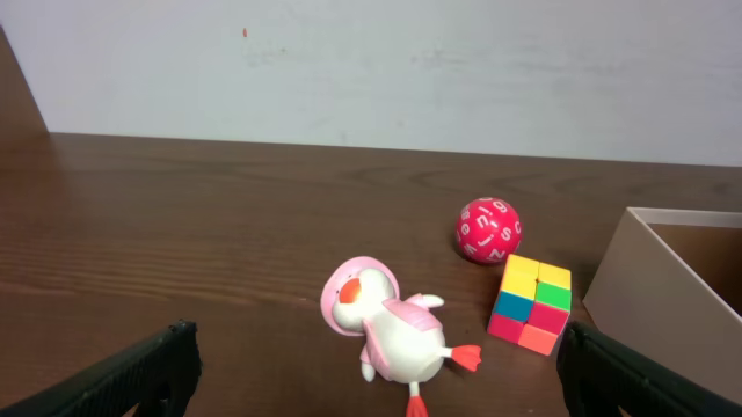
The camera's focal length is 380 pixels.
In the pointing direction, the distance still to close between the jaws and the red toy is 0.23 meters.
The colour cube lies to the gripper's right.
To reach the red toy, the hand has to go right.
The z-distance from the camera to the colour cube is 0.28 meters.
